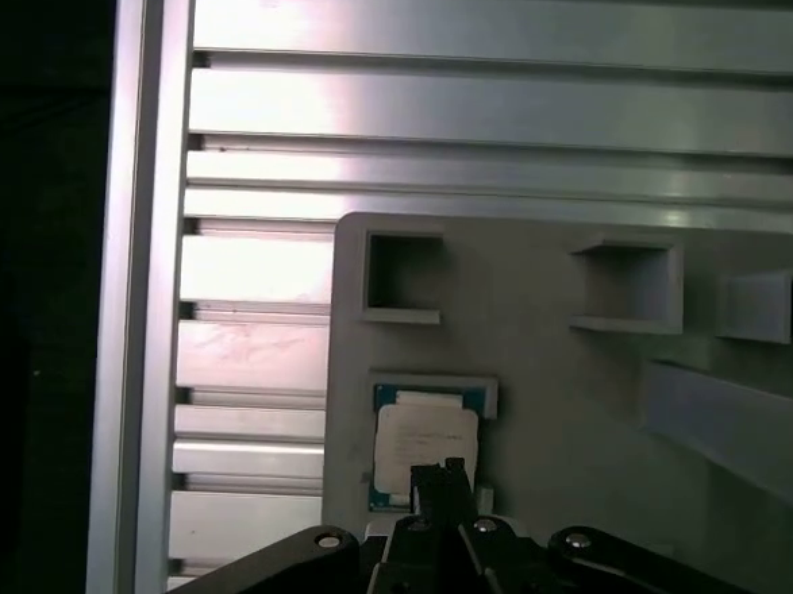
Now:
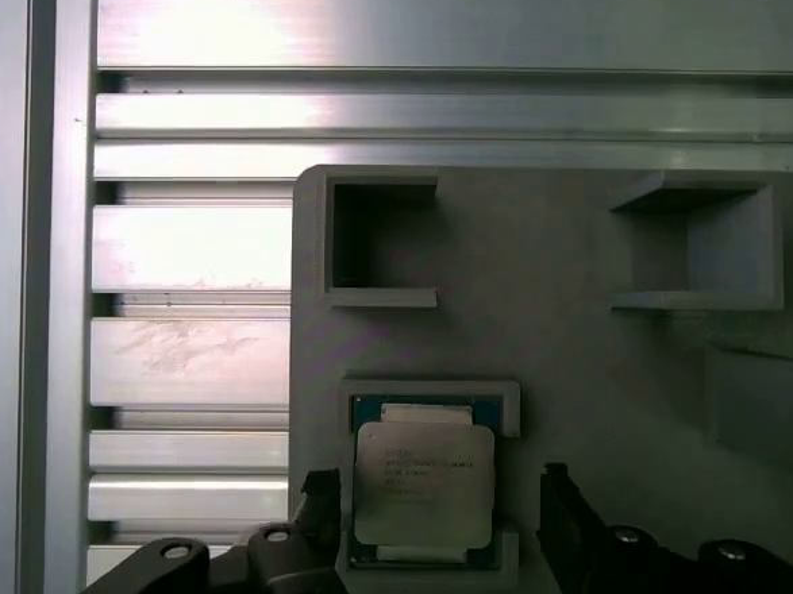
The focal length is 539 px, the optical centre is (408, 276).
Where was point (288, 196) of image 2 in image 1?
[325, 232]
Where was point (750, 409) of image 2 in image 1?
[663, 403]
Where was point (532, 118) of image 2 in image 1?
[515, 180]
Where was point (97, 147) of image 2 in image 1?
[187, 191]
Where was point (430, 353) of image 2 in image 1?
[432, 355]
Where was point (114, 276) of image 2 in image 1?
[196, 289]
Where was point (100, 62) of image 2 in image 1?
[191, 127]
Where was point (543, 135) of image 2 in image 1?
[523, 193]
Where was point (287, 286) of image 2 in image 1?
[325, 302]
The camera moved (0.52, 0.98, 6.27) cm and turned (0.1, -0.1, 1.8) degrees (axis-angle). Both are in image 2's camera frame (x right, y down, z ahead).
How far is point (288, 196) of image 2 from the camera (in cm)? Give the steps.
Match in image 1: (325, 232)
Lens distortion: small
With the camera's turn undone = (325, 232) rotated by (-0.1, 0.1, -1.8) degrees = (325, 236)
Parallax in y = 236 - 196 = 40 px
Pixels from centre = 236 - 276 = -40 px
Depth = (focal length * move down - pixels from centre * move ahead) / parallax = (539 * 0.98 - (-40) * 6.27) / 40 = (528.22 - (-250.8)) / 40 = 779.02 / 40 = 19.5 cm
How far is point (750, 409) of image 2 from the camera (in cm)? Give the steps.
Match in image 1: (663, 403)
Lens distortion: small
With the camera's turn undone = (663, 403) rotated by (-0.1, 0.1, -1.8) degrees = (668, 396)
Parallax in x = 668 - 750 = -82 px
Pixels from centre = 668 - 408 = 260 px
Depth = (focal length * move right - pixels from centre * move ahead) / parallax = (539 * 0.52 - 260 * 6.27) / (-82) = (280.28 - 1630.2) / (-82) = -1349.92 / (-82) = 16.5 cm
